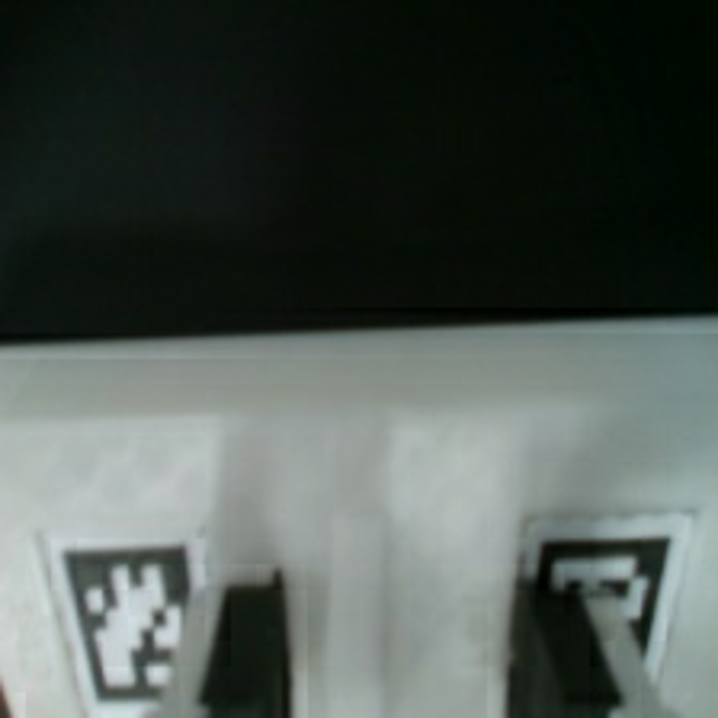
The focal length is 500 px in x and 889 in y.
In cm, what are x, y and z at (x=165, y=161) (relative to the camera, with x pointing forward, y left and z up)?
(8.8, 3.4, 1.9)

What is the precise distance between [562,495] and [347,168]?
0.153ft

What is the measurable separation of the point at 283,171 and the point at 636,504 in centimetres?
6.6

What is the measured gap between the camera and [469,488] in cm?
7.9

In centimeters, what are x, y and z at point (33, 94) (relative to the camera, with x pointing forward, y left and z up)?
(8.4, 5.5, 2.4)

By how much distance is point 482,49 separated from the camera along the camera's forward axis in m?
0.08

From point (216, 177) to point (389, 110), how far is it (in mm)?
31

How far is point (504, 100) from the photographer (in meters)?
0.09

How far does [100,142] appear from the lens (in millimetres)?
87

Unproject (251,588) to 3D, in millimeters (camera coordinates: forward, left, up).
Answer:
(82, 18, -21)

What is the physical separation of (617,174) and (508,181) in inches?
0.75

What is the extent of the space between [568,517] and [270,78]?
0.06 metres

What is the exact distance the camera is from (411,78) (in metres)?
0.08

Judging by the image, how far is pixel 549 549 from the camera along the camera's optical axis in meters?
0.08

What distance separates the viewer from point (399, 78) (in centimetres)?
8.4

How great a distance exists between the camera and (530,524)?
8.1 centimetres

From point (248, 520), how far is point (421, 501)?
0.03 metres

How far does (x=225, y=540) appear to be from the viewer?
8.0cm
